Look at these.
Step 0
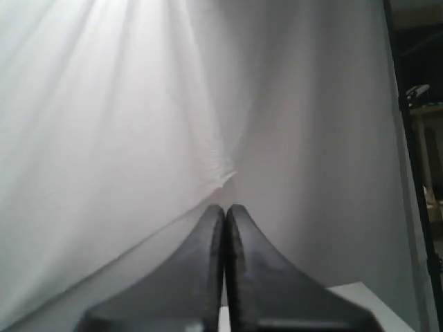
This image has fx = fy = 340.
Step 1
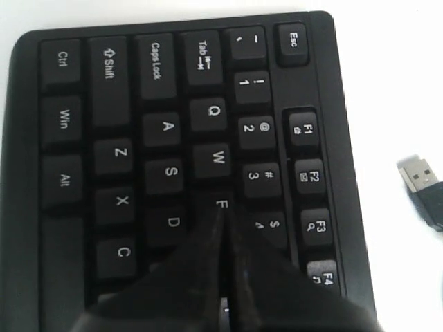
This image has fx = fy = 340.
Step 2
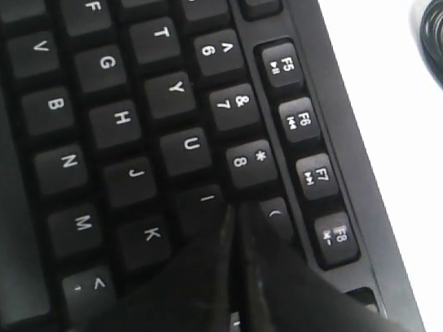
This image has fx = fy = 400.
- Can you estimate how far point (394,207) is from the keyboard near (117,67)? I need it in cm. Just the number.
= 11.2
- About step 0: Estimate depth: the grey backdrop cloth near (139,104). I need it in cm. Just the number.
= 87.6
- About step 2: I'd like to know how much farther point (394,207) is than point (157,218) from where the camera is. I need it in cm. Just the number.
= 2.8
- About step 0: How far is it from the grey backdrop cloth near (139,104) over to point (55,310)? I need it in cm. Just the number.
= 57.3
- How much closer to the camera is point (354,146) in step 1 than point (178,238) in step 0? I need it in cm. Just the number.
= 74.4
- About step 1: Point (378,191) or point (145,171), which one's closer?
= point (145,171)
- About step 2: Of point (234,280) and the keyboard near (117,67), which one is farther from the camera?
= keyboard near (117,67)
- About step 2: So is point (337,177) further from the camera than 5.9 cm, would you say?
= Yes
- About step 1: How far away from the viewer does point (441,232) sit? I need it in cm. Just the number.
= 15.7
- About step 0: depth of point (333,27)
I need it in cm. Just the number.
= 91.4
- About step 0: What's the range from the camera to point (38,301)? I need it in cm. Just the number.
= 88.1
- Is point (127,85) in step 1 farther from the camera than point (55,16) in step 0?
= No
